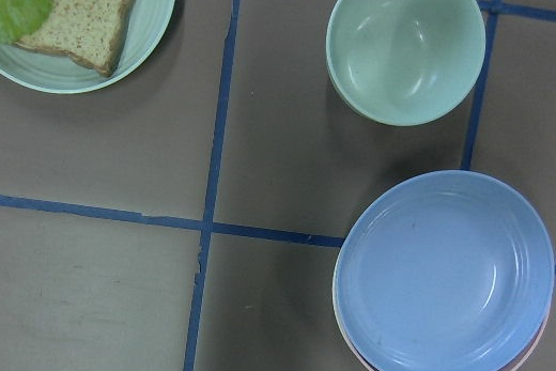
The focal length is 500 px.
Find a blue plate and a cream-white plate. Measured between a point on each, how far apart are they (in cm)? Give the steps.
Blue plate: pixel (443, 280), depth ~ 48.8 cm
Cream-white plate: pixel (50, 74), depth ~ 45.8 cm
Gap across the image ~ 41.9 cm
Depth gap = 48.8 - 45.8 = 3.0 cm
Total distance = sqrt(gap across the image**2 + depth gap**2) = sqrt(41.9**2 + 3.0**2) = 42.0 cm
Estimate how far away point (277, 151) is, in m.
0.479
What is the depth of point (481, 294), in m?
0.492
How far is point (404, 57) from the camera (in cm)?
46.0
